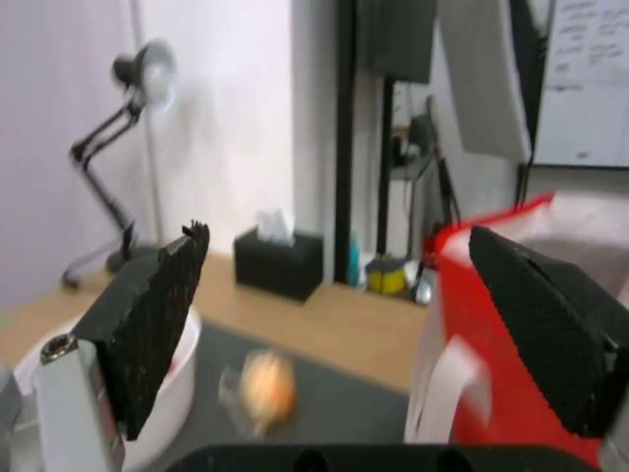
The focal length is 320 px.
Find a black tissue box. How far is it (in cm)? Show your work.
Pixel: (289, 271)
Edges: (235, 260), (322, 268)
Size in the image = sqrt((322 - 235)^2 + (268 - 260)^2) = 87 px
Real size: about 22.5 cm
Depth = focal length * real size / size in the image = 320 * 22.5 / 87 = 82.8 cm
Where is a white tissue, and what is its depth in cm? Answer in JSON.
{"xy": [276, 225], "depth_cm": 80.2}
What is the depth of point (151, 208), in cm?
106.3
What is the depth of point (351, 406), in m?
0.503
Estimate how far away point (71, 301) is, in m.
0.762
